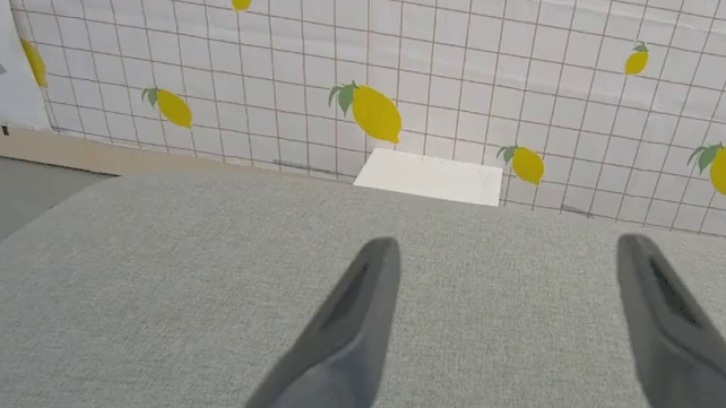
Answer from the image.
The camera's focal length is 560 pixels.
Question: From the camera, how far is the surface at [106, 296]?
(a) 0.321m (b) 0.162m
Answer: a

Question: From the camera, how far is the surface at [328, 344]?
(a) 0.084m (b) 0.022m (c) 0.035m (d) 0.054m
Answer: a

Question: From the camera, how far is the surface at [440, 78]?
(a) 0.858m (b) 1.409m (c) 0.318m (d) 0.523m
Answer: a

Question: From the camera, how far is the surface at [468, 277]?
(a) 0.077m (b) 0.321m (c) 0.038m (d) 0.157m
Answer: b

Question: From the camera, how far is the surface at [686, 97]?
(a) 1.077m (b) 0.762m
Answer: b

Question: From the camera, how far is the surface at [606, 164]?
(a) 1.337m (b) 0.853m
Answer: b

